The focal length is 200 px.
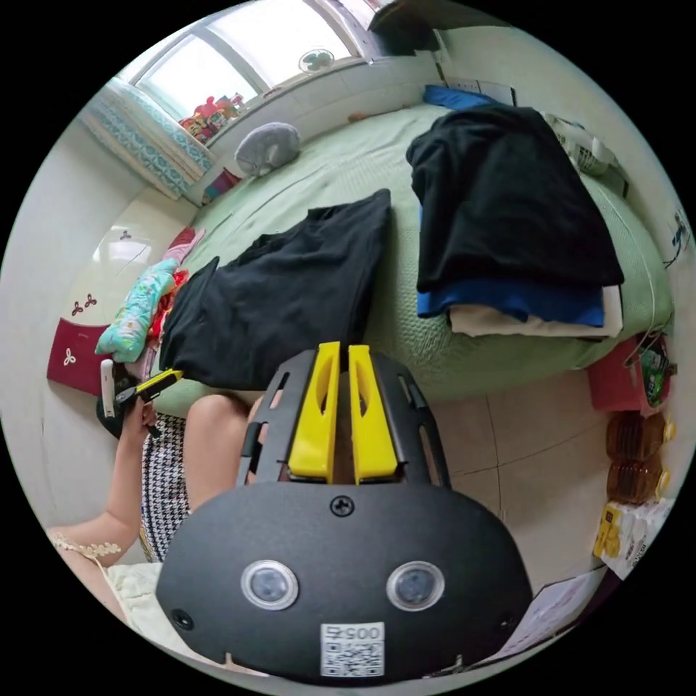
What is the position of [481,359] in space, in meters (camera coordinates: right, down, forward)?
(0.172, 0.011, 0.232)

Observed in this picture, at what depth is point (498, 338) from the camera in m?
0.22

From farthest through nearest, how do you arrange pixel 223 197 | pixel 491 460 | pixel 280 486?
pixel 223 197 → pixel 491 460 → pixel 280 486

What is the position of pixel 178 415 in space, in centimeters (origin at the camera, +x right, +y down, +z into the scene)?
(-60.3, 22.8, 54.1)

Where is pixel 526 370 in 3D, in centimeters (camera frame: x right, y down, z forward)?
(24.8, 2.8, 21.8)

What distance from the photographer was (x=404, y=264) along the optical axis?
11.17 inches

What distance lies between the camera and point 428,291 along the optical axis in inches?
6.70

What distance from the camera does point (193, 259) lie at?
818 millimetres

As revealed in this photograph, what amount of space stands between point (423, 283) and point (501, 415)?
0.63 metres

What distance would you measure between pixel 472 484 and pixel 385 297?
663 mm

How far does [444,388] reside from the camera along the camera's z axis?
261 millimetres

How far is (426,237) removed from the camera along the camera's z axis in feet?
0.51

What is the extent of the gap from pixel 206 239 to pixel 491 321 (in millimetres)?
1243

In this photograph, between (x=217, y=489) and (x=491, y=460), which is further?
(x=491, y=460)

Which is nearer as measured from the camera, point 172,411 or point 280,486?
point 280,486

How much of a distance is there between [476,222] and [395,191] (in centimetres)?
30.3

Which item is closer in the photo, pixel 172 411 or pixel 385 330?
pixel 385 330

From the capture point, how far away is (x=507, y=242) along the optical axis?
0.408 feet

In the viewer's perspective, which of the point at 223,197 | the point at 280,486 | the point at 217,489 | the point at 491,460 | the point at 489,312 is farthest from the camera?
the point at 223,197

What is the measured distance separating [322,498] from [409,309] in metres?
0.25

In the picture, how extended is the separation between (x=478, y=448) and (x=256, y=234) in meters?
0.99

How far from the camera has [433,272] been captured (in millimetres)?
155

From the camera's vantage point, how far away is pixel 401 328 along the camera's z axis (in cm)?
26.3
